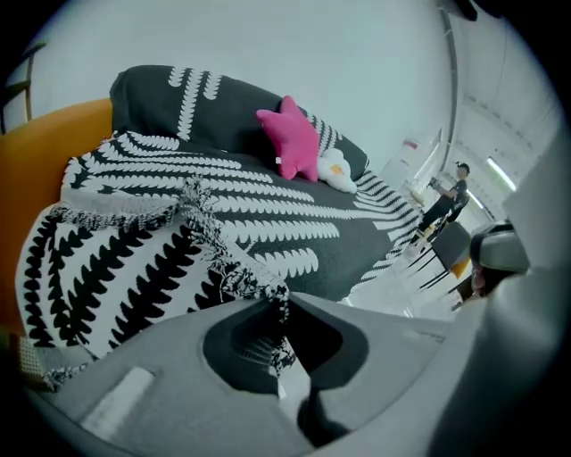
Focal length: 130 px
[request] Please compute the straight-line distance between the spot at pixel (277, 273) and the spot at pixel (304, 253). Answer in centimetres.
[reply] Best guess: 7.3 centimetres.
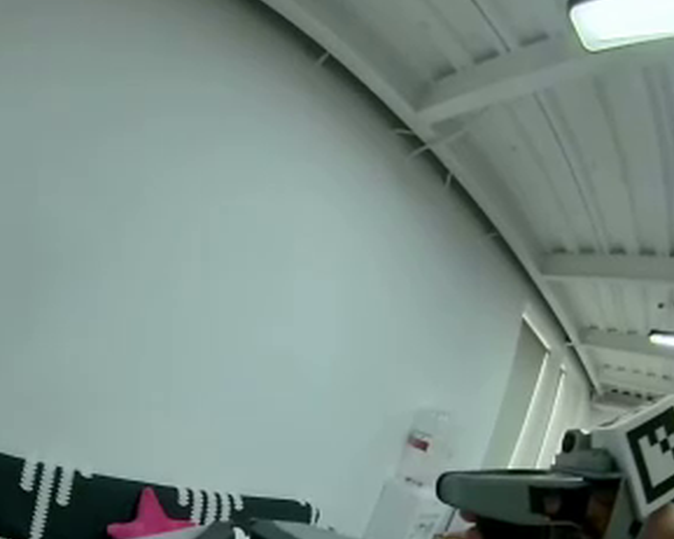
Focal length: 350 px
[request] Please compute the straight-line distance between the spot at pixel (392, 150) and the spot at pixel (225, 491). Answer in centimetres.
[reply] Best guess: 206.9 centimetres.
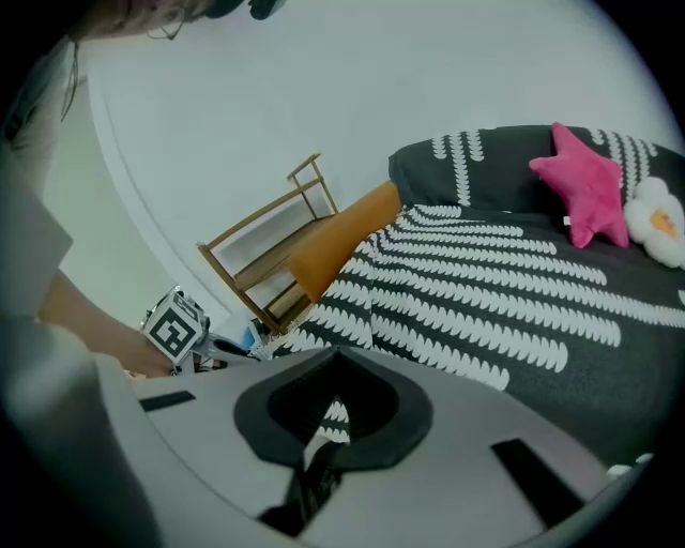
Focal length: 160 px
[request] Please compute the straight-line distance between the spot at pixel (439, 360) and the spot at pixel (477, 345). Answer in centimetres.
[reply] Best guess: 7.0 centimetres.
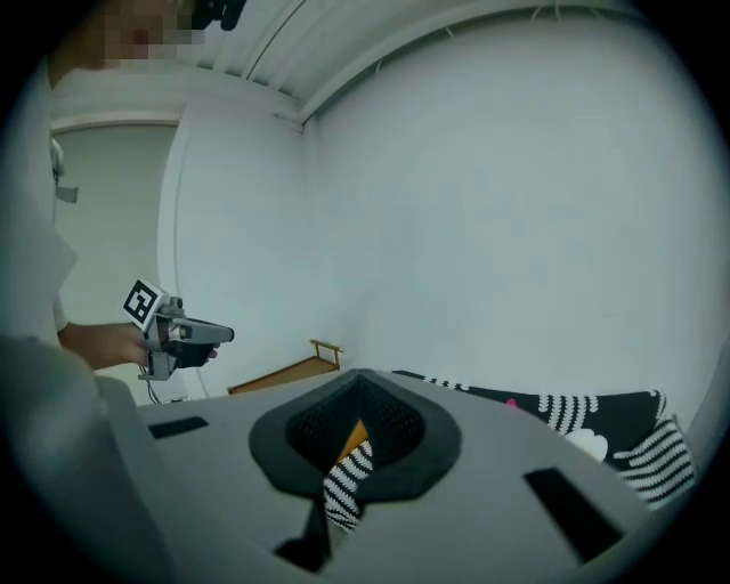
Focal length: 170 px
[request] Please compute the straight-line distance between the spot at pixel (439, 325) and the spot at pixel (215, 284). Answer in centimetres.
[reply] Best guess: 130.2 centimetres.
